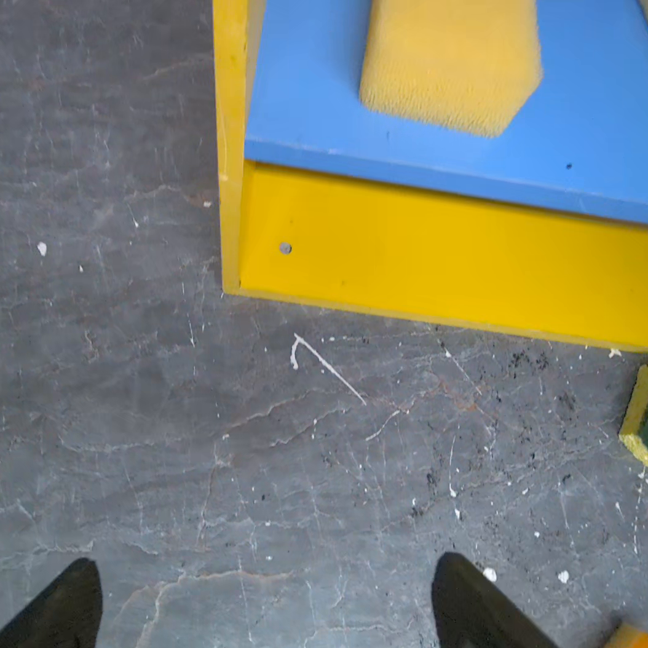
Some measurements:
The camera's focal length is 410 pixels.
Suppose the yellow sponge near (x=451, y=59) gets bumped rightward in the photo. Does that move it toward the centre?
No.
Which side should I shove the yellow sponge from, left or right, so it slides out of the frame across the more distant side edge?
Right.
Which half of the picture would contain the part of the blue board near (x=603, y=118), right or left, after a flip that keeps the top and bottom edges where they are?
Left.
